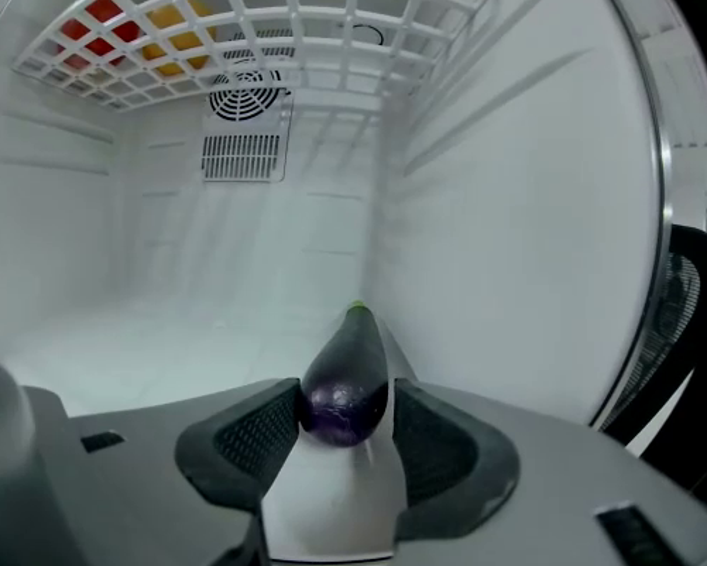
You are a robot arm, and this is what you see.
### Find the depth of the eggplant at (350, 369).
10cm.

### How far does point (517, 174) lie from the point of view of this shot?
6cm.

### In terms of distance to the camera, which is greater: point (287, 326) or point (474, 405)?
Point (287, 326).

### When you look at this picture and think about how far things are from the camera, which would you say is nearer, point (223, 424) or point (418, 236)?
Point (223, 424).

